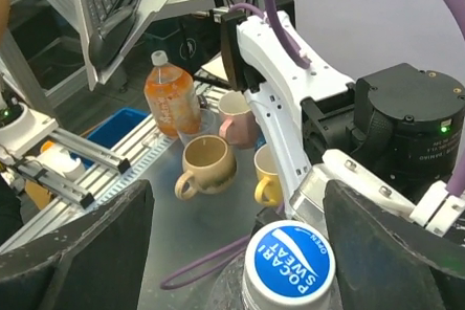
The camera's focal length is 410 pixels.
With respect to the gripper tips, the lateral displacement of the blue label @ (292, 262) is 18 millimetres to the right.
